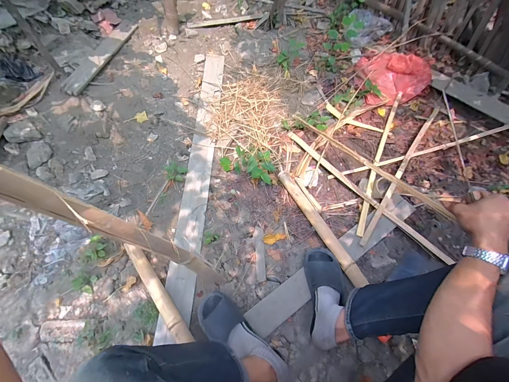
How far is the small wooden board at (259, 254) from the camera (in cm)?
93.7
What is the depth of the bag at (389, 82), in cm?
132.1
